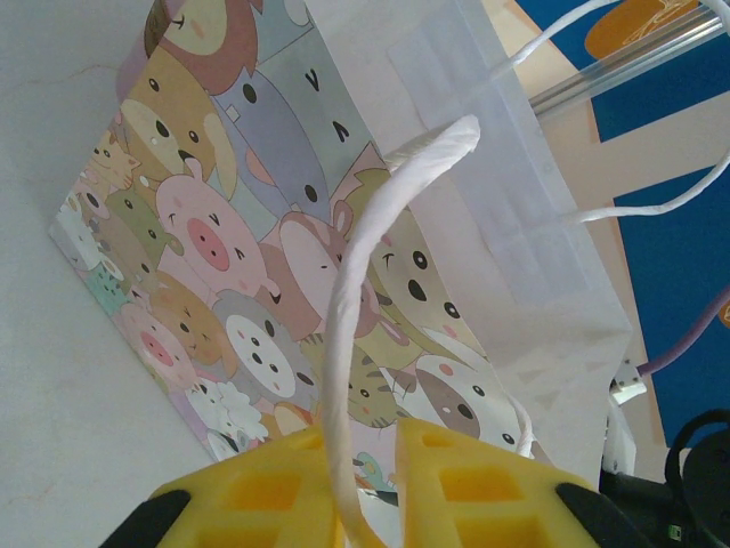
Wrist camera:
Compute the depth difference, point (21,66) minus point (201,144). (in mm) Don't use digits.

one hundred sixty-one millimetres

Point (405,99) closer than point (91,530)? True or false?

true

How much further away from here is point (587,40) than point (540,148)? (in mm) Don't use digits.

five hundred fifty-seven millimetres

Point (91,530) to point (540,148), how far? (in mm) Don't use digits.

three hundred thirty-three millimetres

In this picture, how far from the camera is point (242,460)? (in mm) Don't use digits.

seventy-three millimetres

